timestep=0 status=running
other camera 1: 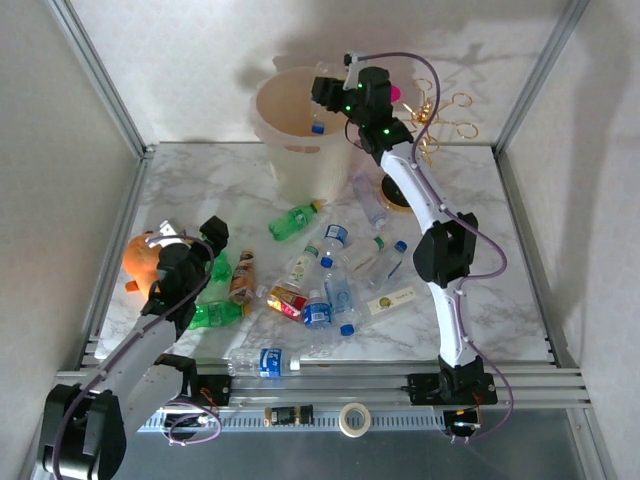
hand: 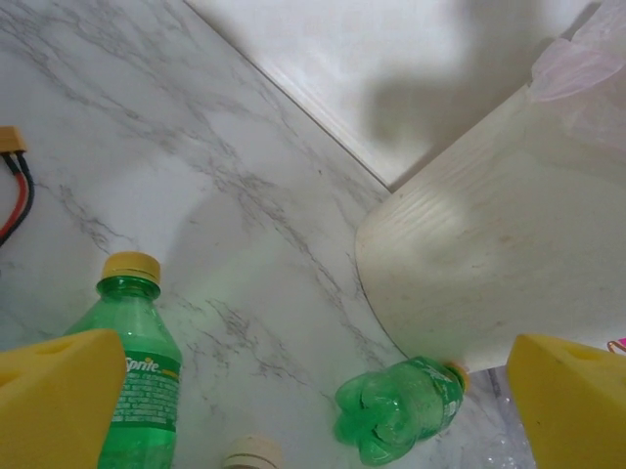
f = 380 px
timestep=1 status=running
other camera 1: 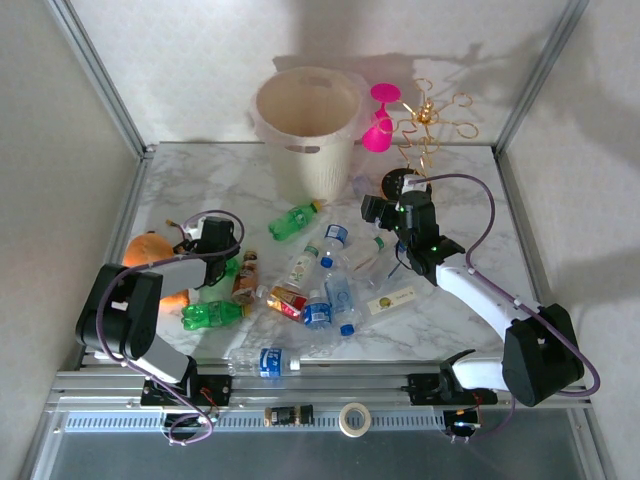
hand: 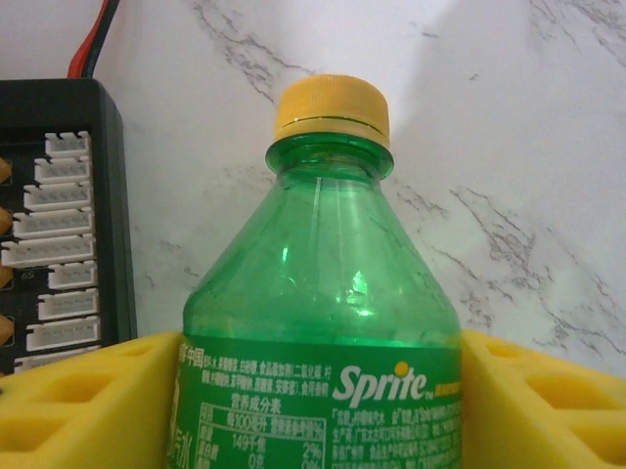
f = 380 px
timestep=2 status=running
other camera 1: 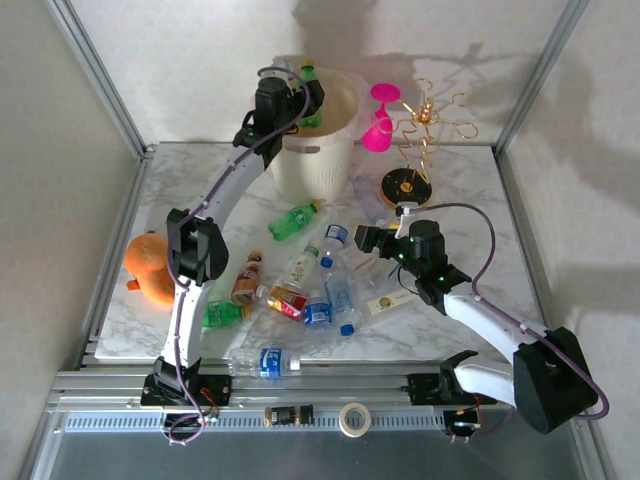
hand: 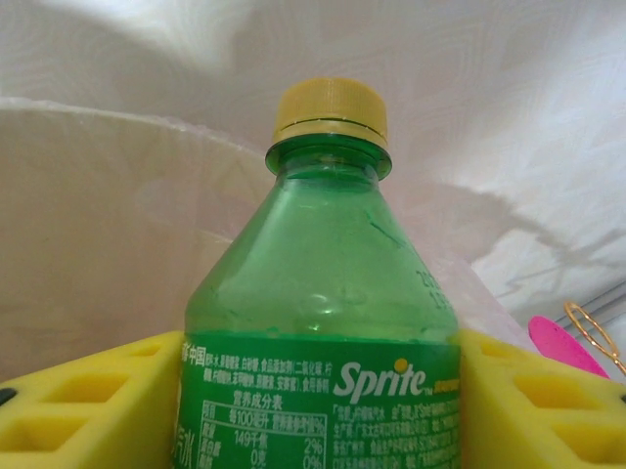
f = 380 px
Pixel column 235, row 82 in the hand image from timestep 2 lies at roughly 17.6 cm from the camera.
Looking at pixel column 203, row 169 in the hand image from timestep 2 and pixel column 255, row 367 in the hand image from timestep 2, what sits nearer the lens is pixel column 255, row 367 in the hand image from timestep 2.
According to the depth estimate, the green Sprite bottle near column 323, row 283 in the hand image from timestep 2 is 7.3 cm from the camera.
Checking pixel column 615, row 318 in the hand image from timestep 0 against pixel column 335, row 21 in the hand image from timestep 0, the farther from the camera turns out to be pixel column 335, row 21 in the hand image from timestep 0.
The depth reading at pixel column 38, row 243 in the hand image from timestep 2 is 15.6 cm.
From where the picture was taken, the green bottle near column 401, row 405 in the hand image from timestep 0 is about 27.0 cm away.
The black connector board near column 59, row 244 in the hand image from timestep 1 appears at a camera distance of 9.3 cm.
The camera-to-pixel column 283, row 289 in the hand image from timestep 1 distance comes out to 7.6 cm.
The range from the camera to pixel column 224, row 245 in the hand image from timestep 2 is 20.9 cm.
